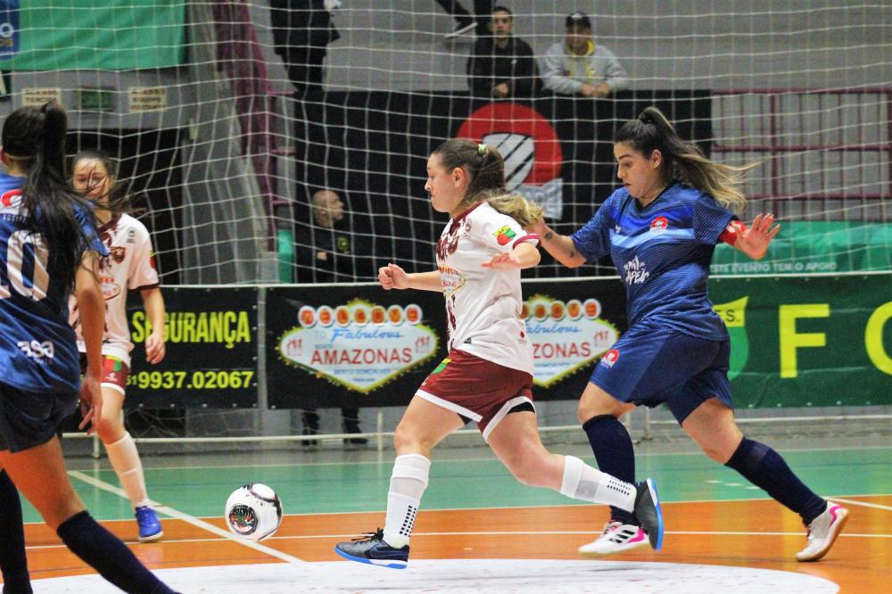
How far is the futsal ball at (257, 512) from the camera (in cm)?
950.0
